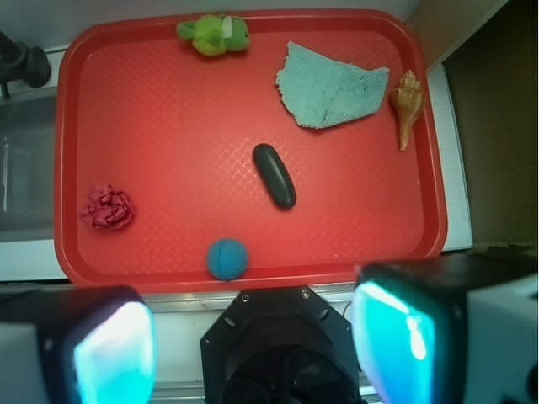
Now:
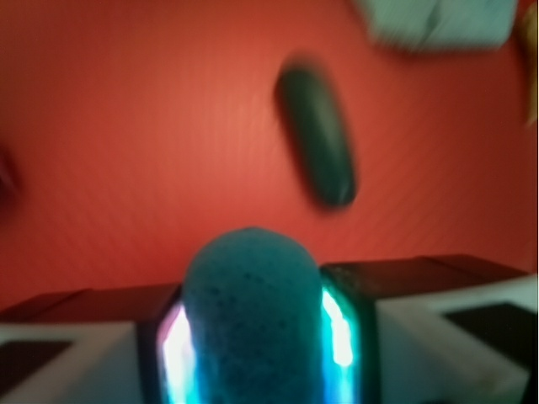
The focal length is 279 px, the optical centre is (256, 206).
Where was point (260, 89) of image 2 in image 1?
[245, 157]
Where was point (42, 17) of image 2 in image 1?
[133, 131]
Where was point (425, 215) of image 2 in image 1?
[339, 209]
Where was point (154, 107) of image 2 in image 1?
[195, 171]
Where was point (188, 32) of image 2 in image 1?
[208, 133]
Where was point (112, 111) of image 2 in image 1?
[175, 175]
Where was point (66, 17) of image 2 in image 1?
[147, 130]
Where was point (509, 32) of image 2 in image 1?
[381, 101]
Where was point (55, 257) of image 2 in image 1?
[151, 249]
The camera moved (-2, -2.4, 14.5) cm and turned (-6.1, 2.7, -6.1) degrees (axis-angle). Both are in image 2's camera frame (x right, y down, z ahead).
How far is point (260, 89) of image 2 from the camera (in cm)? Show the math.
Match in image 1: (245, 157)
Lens distortion: small
With the camera's turn undone = (245, 157) rotated by (6.1, -2.7, 6.1) degrees = (238, 124)
Parallax in y = 124 − 89 = 35 px
Pixels from centre = 124 − 206 = -82 px
Depth = (focal length × move down − pixels from centre × move ahead) ÷ parallax = (279 × (-2.4) − (-82) × 14.5) ÷ 35 = (-669.6 − (-1189)) ÷ 35 = 519.4 ÷ 35 = 14.8 cm
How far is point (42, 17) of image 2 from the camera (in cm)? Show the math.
Match in image 1: (133, 131)
Lens distortion: too large to triangulate
Depth ≈ 13.0 cm
